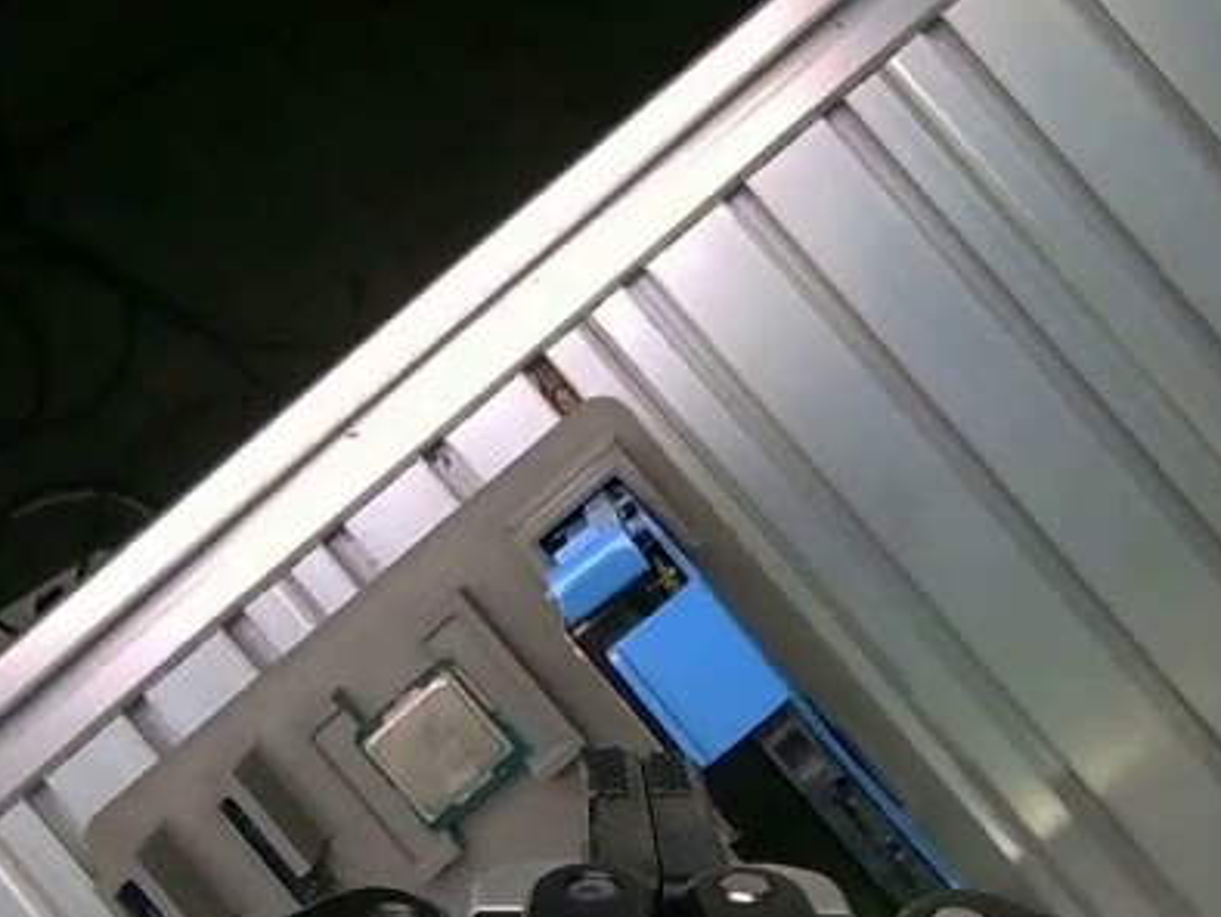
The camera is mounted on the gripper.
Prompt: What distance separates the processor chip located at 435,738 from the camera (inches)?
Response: 13.7 inches

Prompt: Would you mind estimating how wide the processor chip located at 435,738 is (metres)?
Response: 0.035 metres

